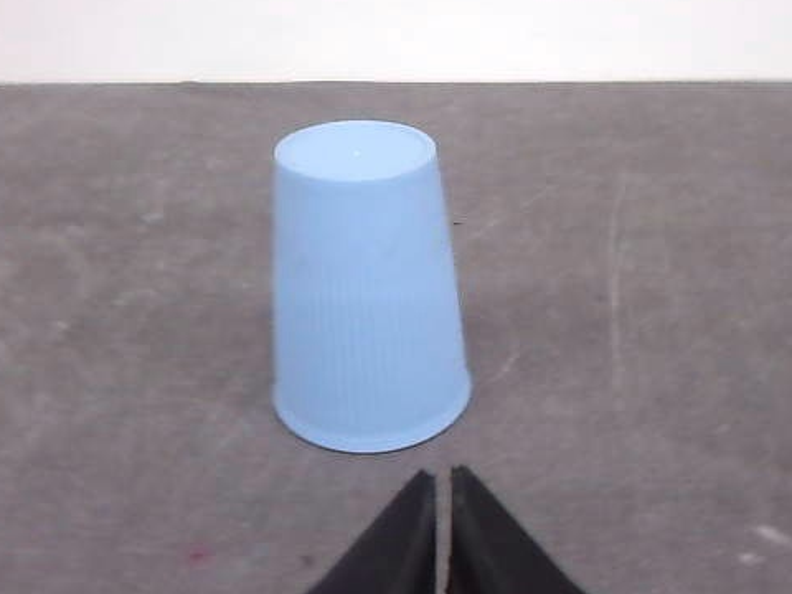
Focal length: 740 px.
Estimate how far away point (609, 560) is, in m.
0.245
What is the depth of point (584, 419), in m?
0.303
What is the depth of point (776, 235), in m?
0.434
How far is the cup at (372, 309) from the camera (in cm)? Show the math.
Real size ≈ 12.4 cm
Endpoints: (372, 121), (372, 451)
Size in pixels = 451 − 121 = 330 px
Depth = focal length × real size / size in pixels = 740 × 12.4 / 330 = 27.8 cm
